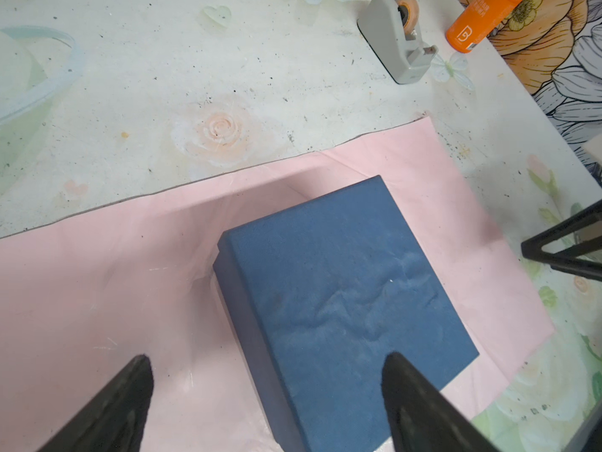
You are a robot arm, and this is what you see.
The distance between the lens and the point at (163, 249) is 215 mm.
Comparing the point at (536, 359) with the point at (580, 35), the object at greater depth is the point at (580, 35).
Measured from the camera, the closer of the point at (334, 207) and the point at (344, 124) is the point at (334, 207).
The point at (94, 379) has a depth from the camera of 174 mm.
